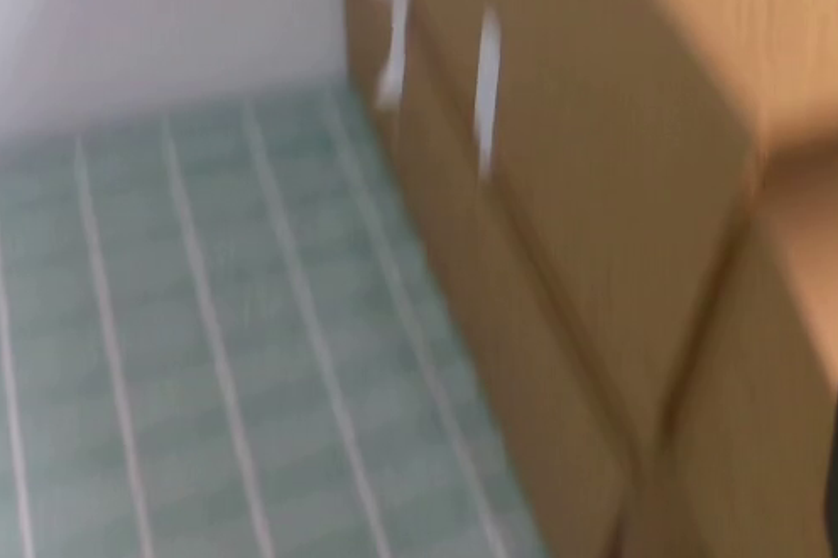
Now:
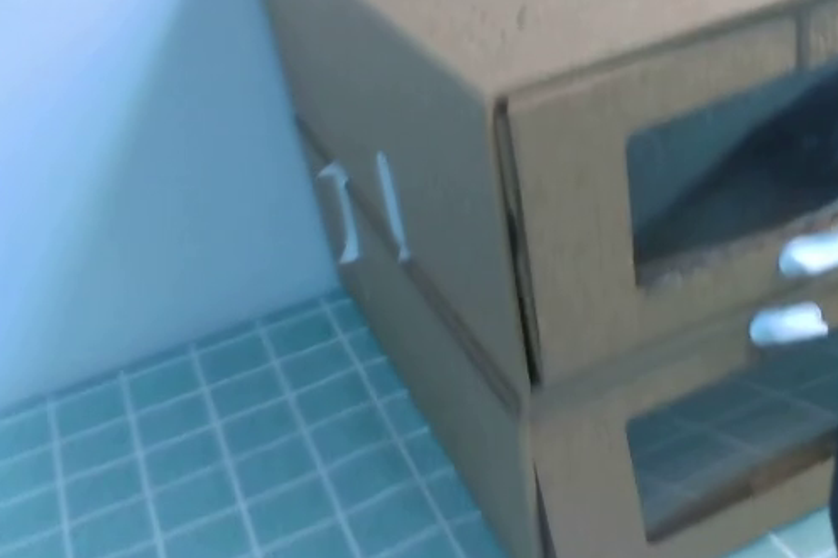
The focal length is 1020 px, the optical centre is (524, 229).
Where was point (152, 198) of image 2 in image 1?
out of view
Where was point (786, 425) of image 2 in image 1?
out of view
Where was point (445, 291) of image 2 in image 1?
[545, 238]
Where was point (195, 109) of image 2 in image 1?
out of view
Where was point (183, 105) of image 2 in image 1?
out of view
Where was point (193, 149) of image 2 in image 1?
out of view
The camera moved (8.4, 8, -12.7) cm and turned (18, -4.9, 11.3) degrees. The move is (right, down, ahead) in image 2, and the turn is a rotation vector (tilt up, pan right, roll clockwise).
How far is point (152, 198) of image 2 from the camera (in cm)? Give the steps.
In image 1: out of view, so can't triangulate
Depth by eye ≈ 66.1 cm
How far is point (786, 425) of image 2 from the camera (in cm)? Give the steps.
In image 1: out of view, so can't triangulate
Depth by eye ≈ 51.2 cm
